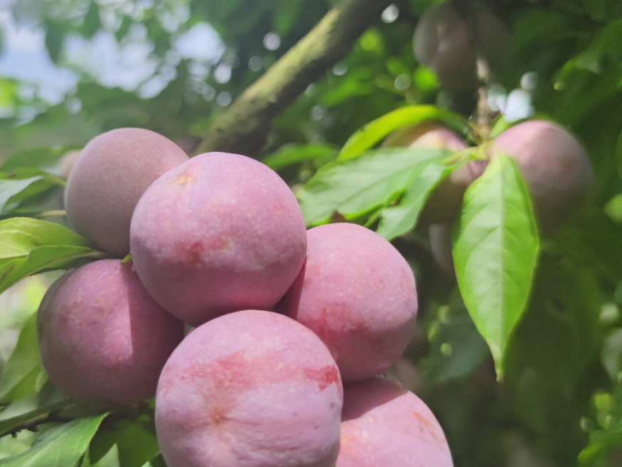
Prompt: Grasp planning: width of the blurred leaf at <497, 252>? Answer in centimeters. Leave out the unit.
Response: 2.6

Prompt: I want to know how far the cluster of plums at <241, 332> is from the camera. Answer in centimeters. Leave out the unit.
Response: 25.7

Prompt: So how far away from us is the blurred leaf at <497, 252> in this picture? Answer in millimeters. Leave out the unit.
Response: 302

